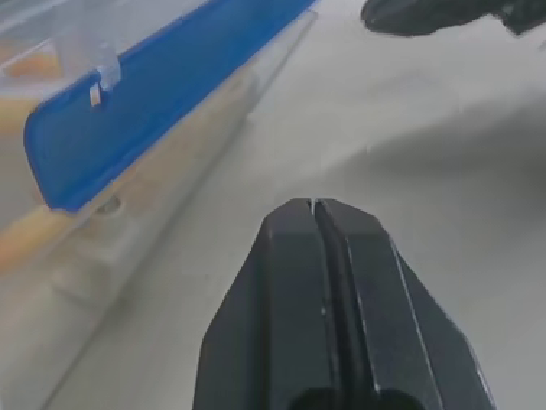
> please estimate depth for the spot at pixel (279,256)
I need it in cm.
About 7.4 cm
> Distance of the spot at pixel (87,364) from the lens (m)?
About 0.177 m
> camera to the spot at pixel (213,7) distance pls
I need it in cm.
About 17.7 cm
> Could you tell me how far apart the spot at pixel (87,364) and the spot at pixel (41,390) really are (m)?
About 0.015 m
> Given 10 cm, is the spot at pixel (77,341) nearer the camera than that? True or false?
False
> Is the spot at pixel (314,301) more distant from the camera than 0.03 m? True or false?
True
